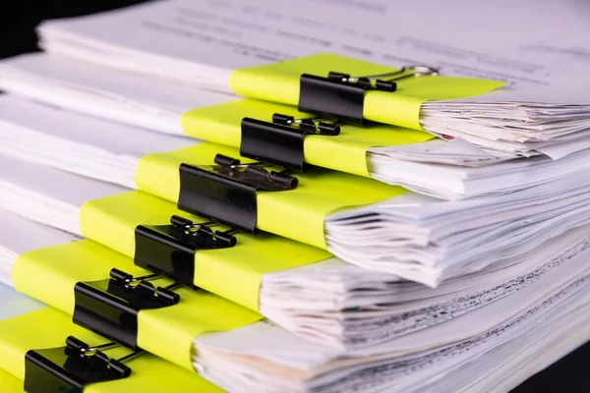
Could you estimate how far the black binder clip at (349, 90) is from the camera?
about 25.3 inches
Could you estimate how far the spot at (40, 214) is from the camera?
about 27.2 inches
Could you estimate how far the spot at (499, 183) is from the camera?
about 23.1 inches
Could you estimate how far the spot at (415, 113) is from the camera?
about 24.4 inches
Could you estimate how far the spot at (430, 263) is from the camera?
about 21.5 inches
